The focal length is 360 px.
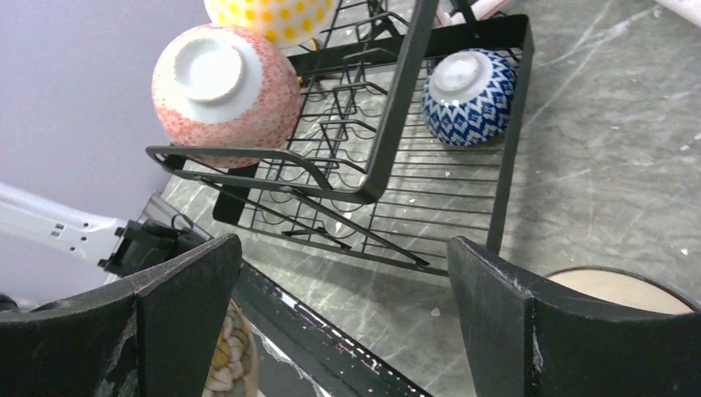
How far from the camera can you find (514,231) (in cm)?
36.6

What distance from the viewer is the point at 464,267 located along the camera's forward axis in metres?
0.125

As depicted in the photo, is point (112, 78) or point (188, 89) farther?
point (112, 78)

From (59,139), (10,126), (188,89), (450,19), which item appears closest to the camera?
(188,89)

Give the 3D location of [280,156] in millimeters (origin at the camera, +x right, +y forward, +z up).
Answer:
(-38, 178, 20)

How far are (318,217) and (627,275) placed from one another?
38.5 centimetres

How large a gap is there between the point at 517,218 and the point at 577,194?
0.060 m

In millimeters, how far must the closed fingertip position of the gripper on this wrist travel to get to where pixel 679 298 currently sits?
163

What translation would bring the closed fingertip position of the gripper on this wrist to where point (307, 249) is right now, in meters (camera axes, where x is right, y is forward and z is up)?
(-0.064, 0.358, -0.056)

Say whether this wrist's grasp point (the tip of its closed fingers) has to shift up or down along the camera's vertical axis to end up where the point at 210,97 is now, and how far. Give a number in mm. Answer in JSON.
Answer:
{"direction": "up", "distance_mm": 86}

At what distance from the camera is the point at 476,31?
408 millimetres

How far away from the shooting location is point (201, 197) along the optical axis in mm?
706

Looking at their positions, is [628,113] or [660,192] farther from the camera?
[628,113]

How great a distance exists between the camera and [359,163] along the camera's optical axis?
510mm

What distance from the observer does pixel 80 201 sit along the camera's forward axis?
28.07 inches

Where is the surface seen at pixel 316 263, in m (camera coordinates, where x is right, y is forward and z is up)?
(-0.056, 0.489, -0.091)

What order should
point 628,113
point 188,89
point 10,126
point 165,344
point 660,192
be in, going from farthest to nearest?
point 10,126, point 628,113, point 660,192, point 188,89, point 165,344

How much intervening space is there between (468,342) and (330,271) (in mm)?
360

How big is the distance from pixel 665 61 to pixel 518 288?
0.402m

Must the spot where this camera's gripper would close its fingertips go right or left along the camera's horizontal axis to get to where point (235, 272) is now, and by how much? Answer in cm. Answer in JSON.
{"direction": "left", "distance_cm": 4.4}

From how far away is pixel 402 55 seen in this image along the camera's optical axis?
0.629ft

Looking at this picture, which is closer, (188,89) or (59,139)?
(188,89)

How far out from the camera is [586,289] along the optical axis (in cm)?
20.1

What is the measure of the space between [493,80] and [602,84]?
0.385 ft

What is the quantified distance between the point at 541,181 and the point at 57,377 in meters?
0.395

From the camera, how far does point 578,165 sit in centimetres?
35.6

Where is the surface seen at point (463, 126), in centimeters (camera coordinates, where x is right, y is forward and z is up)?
(11.3, 38.0, 7.5)
